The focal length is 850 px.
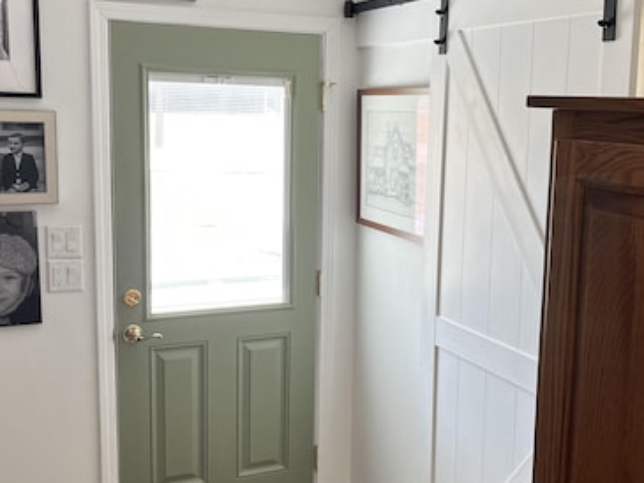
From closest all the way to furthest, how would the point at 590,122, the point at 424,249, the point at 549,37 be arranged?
1. the point at 590,122
2. the point at 549,37
3. the point at 424,249

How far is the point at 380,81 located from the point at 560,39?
111cm

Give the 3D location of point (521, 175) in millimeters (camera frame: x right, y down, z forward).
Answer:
(543, -180, 2271)

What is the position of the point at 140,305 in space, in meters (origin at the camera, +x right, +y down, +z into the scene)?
(-0.67, 0.24, 3.17)

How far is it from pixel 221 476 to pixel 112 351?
70 cm

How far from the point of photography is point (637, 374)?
3.23 feet

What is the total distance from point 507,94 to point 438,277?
67 cm

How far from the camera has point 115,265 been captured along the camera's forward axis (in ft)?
10.2

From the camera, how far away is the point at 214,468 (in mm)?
3379

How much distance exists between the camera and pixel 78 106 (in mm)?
2953

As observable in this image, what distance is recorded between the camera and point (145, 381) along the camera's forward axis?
3.23 metres

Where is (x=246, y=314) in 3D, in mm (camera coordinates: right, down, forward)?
(-293, 286, 3326)

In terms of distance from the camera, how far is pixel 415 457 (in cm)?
302

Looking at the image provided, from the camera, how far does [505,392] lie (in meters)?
2.41

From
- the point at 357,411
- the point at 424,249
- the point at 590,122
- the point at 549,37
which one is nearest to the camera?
the point at 590,122

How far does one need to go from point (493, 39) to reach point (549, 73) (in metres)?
0.29

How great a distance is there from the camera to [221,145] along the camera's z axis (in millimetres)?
3191

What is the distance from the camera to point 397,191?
3031mm

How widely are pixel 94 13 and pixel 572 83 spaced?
1.67 metres

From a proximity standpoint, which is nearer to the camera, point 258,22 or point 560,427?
point 560,427

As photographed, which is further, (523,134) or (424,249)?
(424,249)

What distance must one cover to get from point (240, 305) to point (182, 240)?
35 cm
